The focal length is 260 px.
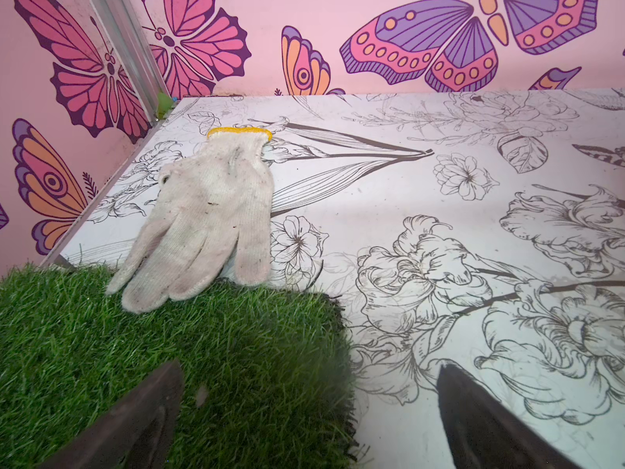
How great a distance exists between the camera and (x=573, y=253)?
0.644 feet

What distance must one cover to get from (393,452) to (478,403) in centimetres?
8.3

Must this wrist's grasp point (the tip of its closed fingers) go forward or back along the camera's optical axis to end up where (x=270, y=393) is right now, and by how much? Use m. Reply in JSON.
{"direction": "forward", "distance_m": 0.044}

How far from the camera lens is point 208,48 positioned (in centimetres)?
36.8

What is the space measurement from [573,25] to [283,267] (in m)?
0.45

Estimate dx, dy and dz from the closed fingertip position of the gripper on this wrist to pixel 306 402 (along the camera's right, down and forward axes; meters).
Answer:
(-0.002, 0.033, 0.041)

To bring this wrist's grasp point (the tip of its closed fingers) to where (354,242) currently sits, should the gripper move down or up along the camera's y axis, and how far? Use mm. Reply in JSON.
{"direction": "up", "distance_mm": 43}

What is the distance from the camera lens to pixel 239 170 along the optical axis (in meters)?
0.26

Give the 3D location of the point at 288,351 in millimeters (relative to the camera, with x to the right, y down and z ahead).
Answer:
(-14, 63, 153)

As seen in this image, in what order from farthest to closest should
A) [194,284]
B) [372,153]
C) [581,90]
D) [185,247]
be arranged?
1. [581,90]
2. [372,153]
3. [185,247]
4. [194,284]

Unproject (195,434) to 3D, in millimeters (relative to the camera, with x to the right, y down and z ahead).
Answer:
(-58, 92, 130)

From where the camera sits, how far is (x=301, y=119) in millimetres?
331

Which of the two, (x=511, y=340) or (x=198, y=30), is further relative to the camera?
(x=198, y=30)

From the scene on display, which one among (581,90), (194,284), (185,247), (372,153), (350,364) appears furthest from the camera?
(581,90)

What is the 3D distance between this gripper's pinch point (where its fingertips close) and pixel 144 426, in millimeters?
52

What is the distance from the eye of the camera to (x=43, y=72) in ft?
0.87

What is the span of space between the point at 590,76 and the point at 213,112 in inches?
20.42

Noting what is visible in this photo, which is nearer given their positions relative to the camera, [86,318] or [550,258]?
[86,318]

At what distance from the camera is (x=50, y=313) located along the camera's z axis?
0.568ft

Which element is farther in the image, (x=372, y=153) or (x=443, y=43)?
(x=443, y=43)

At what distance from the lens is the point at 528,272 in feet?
0.62

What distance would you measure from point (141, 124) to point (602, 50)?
0.65 metres

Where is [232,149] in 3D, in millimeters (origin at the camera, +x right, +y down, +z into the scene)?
(-87, -87, 284)

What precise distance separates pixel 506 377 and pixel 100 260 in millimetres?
293

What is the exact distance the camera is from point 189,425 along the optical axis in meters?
0.13

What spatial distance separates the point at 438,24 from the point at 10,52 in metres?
0.46

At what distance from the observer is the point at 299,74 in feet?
1.26
